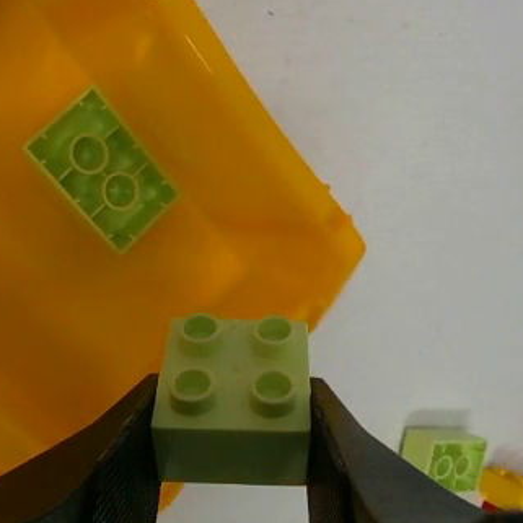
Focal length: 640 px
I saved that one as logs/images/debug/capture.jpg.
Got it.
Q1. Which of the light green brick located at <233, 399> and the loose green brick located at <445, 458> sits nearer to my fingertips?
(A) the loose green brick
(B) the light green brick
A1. B

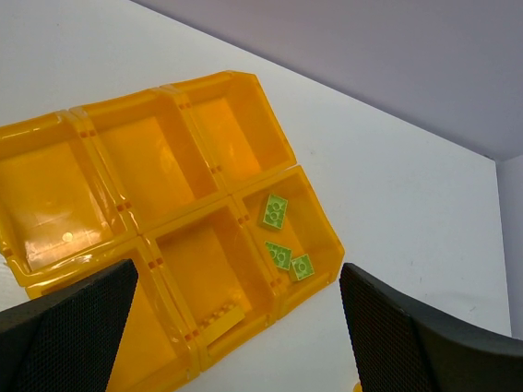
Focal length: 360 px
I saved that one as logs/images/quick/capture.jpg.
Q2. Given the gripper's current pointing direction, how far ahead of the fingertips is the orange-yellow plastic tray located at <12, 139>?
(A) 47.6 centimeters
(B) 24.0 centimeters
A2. B

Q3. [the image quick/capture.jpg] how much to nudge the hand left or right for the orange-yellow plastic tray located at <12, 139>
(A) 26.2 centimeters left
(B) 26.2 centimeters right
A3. A

